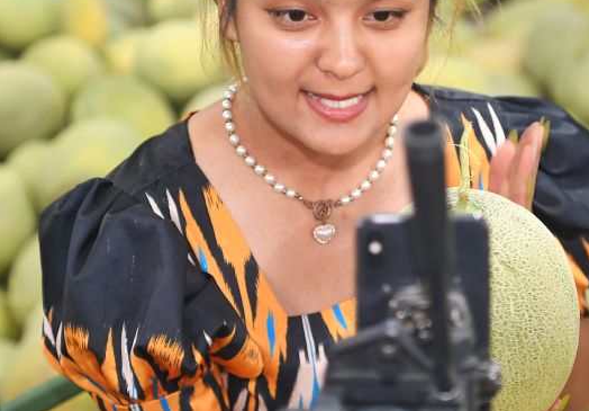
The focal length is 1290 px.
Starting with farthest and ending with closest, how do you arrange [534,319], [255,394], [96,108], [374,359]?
[96,108]
[255,394]
[534,319]
[374,359]

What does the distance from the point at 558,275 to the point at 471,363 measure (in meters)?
0.54

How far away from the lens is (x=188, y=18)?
3.63 metres

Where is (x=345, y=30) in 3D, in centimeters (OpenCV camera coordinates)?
(5, -19, 137)

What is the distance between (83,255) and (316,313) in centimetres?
29

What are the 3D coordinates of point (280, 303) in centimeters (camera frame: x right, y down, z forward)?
(-2, 12, 157)

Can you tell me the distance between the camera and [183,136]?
1673 millimetres

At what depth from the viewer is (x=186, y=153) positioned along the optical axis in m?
1.64

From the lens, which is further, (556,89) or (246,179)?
(556,89)

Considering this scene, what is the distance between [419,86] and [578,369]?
17.8 inches

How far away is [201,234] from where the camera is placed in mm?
1574

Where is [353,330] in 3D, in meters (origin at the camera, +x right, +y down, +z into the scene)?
(0.07, 0.15, 1.57)

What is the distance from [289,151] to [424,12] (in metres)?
0.28

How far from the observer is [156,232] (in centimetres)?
152

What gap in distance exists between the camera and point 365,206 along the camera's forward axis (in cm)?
166

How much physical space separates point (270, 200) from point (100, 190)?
8.3 inches

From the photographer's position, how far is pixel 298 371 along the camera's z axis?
61.0 inches

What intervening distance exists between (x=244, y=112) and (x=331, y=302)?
0.28 m

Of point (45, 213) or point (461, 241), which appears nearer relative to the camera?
point (461, 241)

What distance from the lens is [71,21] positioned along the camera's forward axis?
356 cm

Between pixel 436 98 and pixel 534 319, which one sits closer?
pixel 534 319

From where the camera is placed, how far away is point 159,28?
341 centimetres

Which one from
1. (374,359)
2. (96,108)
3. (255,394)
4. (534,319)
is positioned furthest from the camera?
(96,108)
